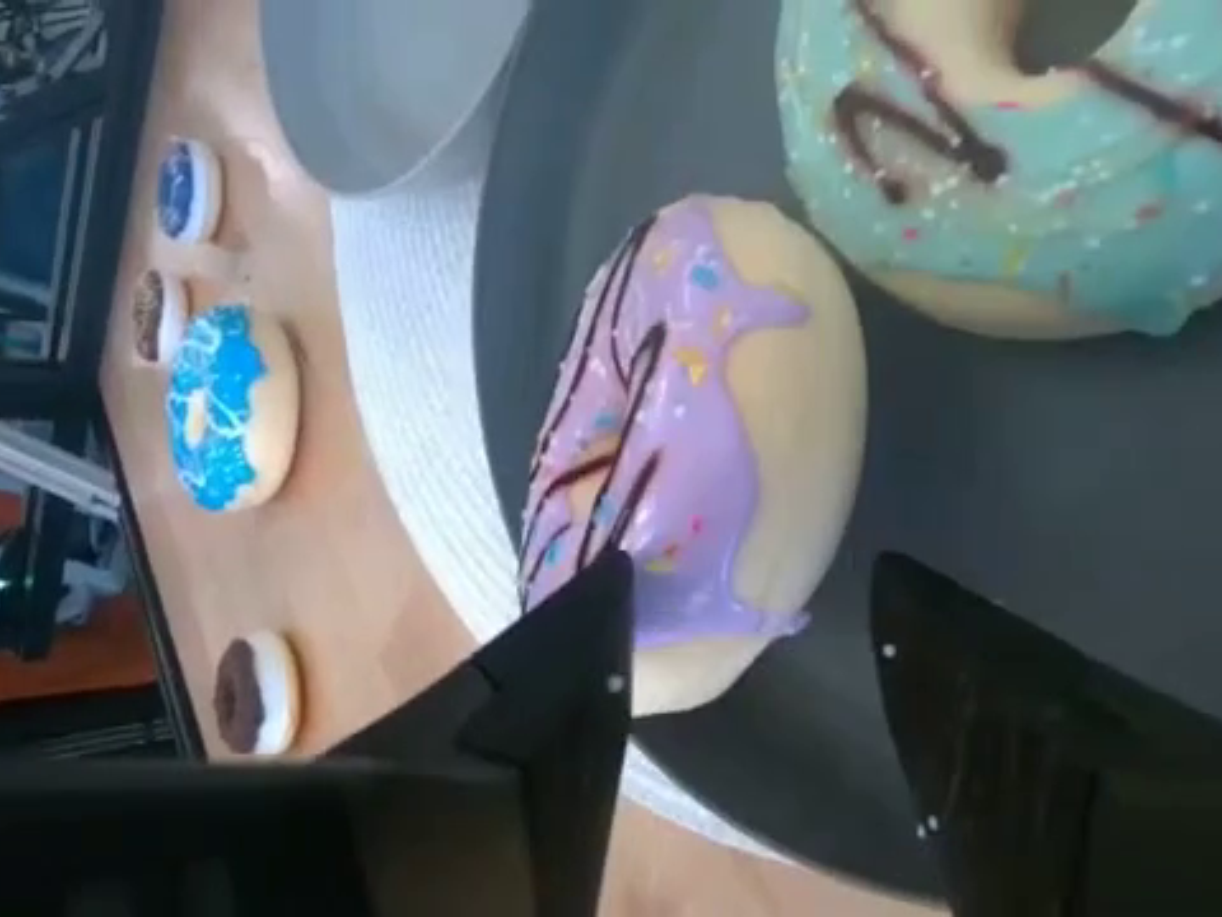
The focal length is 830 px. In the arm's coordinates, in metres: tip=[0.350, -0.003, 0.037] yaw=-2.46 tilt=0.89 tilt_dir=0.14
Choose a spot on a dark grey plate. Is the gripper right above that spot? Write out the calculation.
Dark grey plate: pixel (1215, 495)
Spot straight below the gripper: (769, 602)
Error right in the image ≈ 0.043 m
Error up in the image ≈ 0.014 m
Image right, in the arm's axes = (cos(yaw), sin(yaw)) = (cos(-2.46), sin(-2.46)) = (-0.777, -0.630)
Image up, in the arm's axes = (-sin(yaw), cos(yaw)) = (0.630, -0.777)
Move = error right × image right + error up × image up = 0.043 × (-0.777, -0.630) + 0.014 × (0.630, -0.777) = (-0.025, -0.038) m
New position = tip + move = (0.350, -0.003) + (-0.025, -0.038) = (0.325, -0.041) m
Length of the move = √((-0.025)² + (-0.038)²) = 0.045 m
Lined up (within 0.02 m)? 0.045 ≥ 0.02, so no
